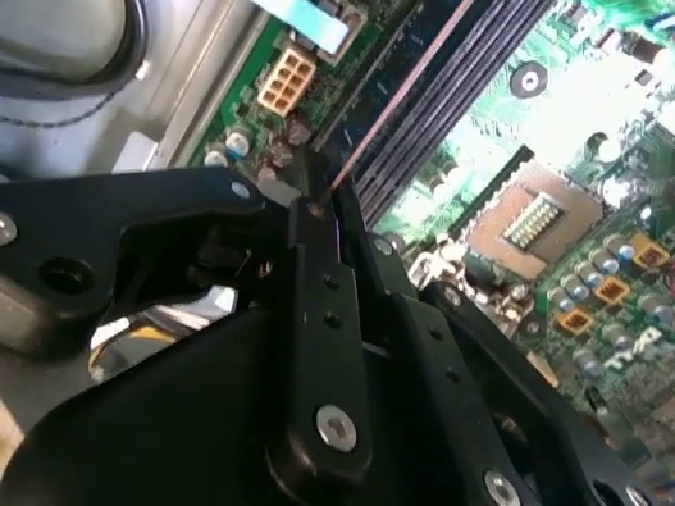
lens-to-white connector distance - 0.15 metres
the white connector overall length - 0.02 metres
measured depth of the ram - 0.13 metres
